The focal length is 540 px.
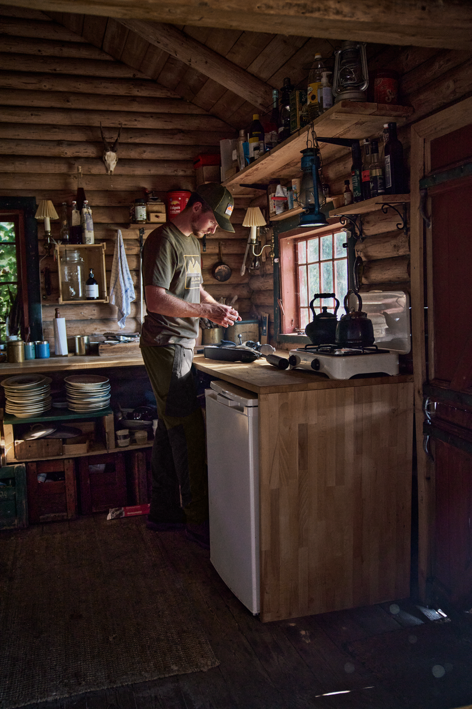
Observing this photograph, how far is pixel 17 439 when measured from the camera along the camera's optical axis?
3615mm

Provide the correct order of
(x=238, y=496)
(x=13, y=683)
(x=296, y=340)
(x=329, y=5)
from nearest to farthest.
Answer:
(x=329, y=5) → (x=13, y=683) → (x=238, y=496) → (x=296, y=340)

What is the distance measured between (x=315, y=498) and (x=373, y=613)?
0.61 metres

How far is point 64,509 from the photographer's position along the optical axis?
3.71m

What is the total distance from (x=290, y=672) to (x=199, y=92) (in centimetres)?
389

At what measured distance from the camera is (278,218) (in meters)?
3.74

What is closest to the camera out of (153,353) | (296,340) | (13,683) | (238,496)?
(13,683)

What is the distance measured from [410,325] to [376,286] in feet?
1.25

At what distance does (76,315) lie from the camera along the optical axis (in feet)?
14.3

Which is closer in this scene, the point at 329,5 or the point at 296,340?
the point at 329,5

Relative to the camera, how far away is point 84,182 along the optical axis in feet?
14.1

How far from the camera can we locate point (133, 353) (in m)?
4.14

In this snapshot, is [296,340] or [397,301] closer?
[397,301]

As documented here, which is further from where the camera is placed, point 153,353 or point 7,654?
point 153,353

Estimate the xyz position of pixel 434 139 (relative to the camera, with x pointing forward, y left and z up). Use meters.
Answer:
(2.30, -0.84, 0.91)

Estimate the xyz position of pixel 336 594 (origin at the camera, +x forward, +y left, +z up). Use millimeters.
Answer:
(2480, -459, -1092)

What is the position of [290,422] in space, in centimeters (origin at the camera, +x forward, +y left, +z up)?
(235, -24, -29)

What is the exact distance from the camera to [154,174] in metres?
4.45

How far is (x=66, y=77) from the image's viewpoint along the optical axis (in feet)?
13.5

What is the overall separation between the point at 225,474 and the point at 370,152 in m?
1.72

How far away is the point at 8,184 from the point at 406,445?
343cm

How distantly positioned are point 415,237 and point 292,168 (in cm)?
128

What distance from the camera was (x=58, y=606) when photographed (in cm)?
261
